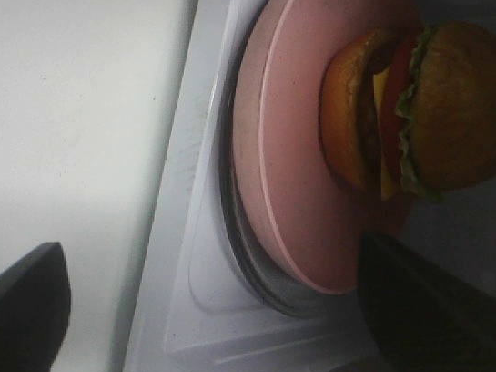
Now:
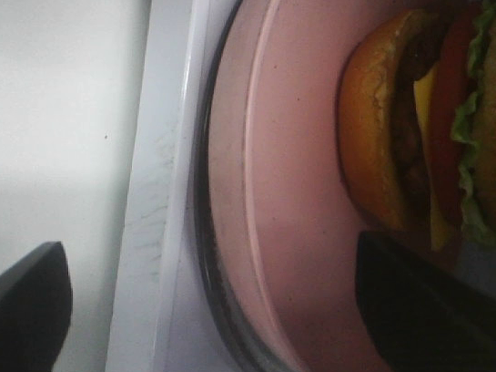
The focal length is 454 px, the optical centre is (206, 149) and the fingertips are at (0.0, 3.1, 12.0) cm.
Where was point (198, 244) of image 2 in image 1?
[220, 169]
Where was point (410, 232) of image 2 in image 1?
[369, 190]
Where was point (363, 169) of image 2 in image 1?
[336, 136]
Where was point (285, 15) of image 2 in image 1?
[290, 24]
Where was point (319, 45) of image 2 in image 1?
[312, 46]
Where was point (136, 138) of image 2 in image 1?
[179, 97]
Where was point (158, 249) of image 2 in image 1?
[192, 172]
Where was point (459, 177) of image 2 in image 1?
[398, 140]
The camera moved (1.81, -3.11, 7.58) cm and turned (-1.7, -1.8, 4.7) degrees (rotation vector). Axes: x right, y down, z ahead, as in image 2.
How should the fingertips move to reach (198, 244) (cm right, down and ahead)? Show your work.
Match in image 1: (220, 169)
Lens distortion: small
Corrected for the turn = (220, 169) rotated by (1.7, 1.8, -4.7) degrees = (235, 154)
Parallax in y = 154 - 244 = -90 px
Pixels from centre = 154 - 149 = 5 px
Depth = (focal length × move down - pixels from centre × move ahead) / parallax = (454 × (-3.11) - 5 × 7.58) / (-90) = (-1411.94 - 37.9) / (-90) = -1449.84 / (-90) = 16.1 cm
Right of the camera = (x - centre x) × depth / focal length = (198 - 206) × 16.1 / 454 = -0.3 cm
Down from the camera = (y - centre y) × depth / focal length = (244 - 149) × 16.1 / 454 = 3.4 cm
From the fingertips = (right, down, depth) - fingertips = (-0.3, 3.4, 16.1) - (0.0, 3.1, 12.0) = (-0.3, 0.3, 4.1) cm
If I closed now, would that point be between the fingertips? no
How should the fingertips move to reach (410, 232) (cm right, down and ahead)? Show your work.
Match in image 1: (369, 190)
Lens distortion: small
Corrected for the turn = (369, 190) rotated by (1.7, 1.8, -4.7) degrees = (387, 163)
Parallax in y = 163 - 232 = -69 px
Pixels from centre = 163 - 149 = 14 px
Depth = (focal length × move down - pixels from centre × move ahead) / parallax = (454 × (-3.11) - 14 × 7.58) / (-69) = (-1411.94 - 106.12) / (-69) = -1518.06 / (-69) = 22.0 cm
Right of the camera = (x - centre x) × depth / focal length = (410 - 206) × 22.0 / 454 = 9.9 cm
Down from the camera = (y - centre y) × depth / focal length = (232 - 149) × 22.0 / 454 = 4.0 cm
From the fingertips = (right, down, depth) - fingertips = (9.9, 4.0, 22.0) - (0.0, 3.1, 12.0) = (9.9, 0.9, 10.0) cm
If I closed now, would that point be between the fingertips? no
